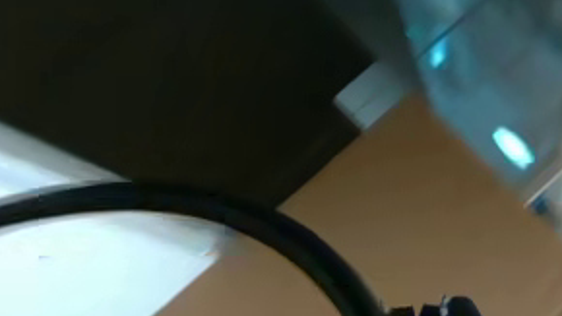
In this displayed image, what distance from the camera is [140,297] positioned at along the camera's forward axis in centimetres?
100.5

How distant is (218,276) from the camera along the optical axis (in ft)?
3.441

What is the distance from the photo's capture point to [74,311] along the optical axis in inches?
36.37

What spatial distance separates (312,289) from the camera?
988mm

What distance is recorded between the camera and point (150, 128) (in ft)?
4.137

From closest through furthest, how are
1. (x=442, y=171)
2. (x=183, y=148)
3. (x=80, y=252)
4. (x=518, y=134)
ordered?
1. (x=80, y=252)
2. (x=442, y=171)
3. (x=183, y=148)
4. (x=518, y=134)

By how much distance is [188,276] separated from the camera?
3.438ft

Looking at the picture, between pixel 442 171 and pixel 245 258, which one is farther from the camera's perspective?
pixel 245 258

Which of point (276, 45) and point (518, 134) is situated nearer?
point (276, 45)

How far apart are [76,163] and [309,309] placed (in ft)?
1.351

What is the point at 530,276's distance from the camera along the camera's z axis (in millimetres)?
868

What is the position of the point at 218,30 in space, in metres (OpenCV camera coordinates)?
(-0.120, -0.254, 1.278)

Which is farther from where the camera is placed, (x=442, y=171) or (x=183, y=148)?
(x=183, y=148)

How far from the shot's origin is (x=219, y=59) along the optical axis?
49.42 inches

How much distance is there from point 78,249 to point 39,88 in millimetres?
567

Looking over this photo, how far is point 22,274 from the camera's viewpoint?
2.604ft

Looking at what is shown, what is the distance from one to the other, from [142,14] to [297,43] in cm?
33.8

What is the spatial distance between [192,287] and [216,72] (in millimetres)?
413

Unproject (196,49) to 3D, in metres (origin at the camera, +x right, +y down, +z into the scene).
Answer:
(-0.159, -0.213, 1.275)

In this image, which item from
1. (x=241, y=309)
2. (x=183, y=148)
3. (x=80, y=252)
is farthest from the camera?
(x=183, y=148)

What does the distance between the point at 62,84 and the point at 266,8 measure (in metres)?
0.403

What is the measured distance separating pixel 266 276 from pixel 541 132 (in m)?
1.859

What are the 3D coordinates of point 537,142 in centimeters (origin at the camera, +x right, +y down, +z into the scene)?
(109.4, -6.1, 255.8)
